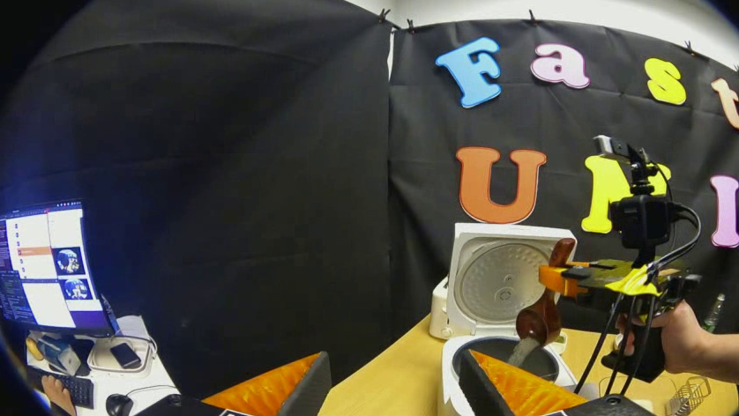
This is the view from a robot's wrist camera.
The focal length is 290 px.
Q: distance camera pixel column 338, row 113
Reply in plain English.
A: The depth at pixel column 338, row 113 is 886 mm.
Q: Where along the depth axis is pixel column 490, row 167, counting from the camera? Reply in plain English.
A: As far as I can tell, pixel column 490, row 167 is 890 mm from the camera.
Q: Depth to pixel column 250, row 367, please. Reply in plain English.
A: Pixel column 250, row 367 lies at roughly 691 mm from the camera.
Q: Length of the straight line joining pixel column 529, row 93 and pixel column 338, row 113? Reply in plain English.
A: The vector from pixel column 529, row 93 to pixel column 338, row 113 has a length of 671 mm.
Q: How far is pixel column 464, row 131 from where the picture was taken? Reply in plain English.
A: From where the picture was taken, pixel column 464, row 131 is about 941 mm away.
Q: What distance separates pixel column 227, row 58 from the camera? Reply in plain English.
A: The depth of pixel column 227, row 58 is 596 mm.
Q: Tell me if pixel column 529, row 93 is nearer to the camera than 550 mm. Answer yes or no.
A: No
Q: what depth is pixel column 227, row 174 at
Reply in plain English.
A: In camera coordinates, pixel column 227, row 174 has a depth of 667 mm.
